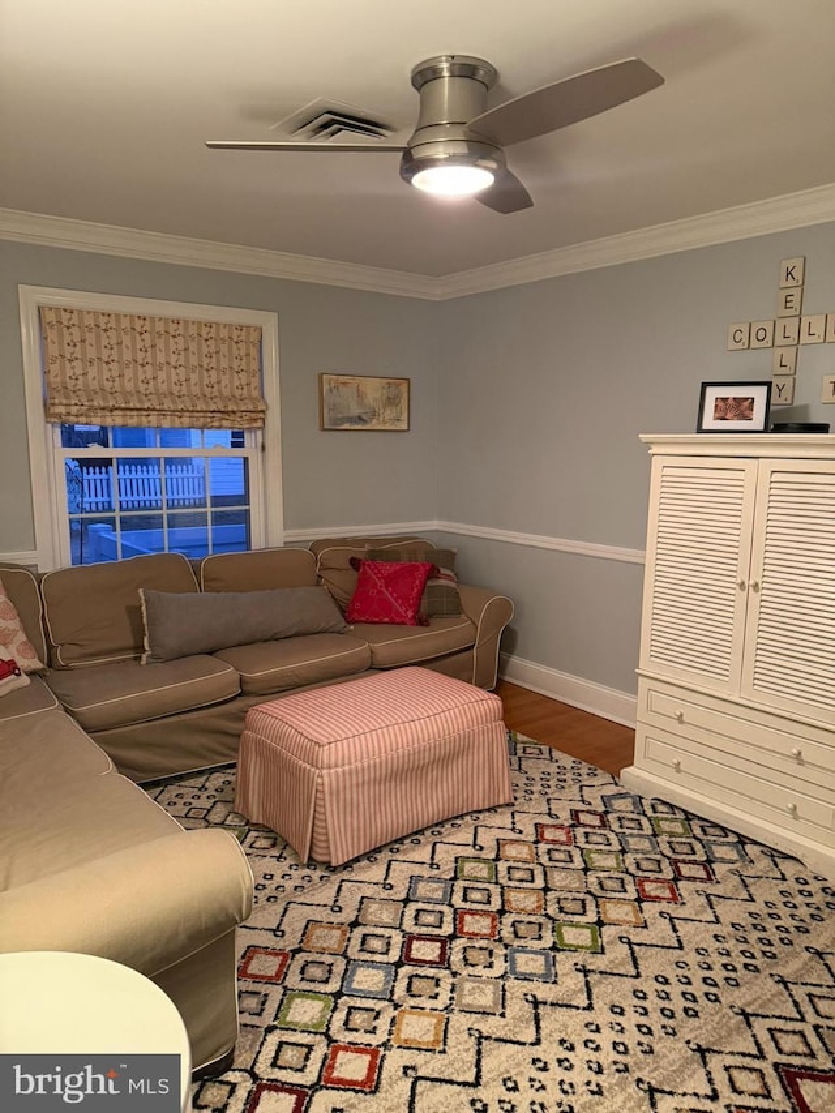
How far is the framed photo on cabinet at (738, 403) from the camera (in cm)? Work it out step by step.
Edge pixels: (698, 407), (770, 407)
Physical span ≈ 32.0 cm
Span in pixels = 770 - 698 = 72 px
Focal length ≈ 760 px
Depth = focal length · physical span / span in pixels = 760 · 32.0 / 72 = 337.8 cm
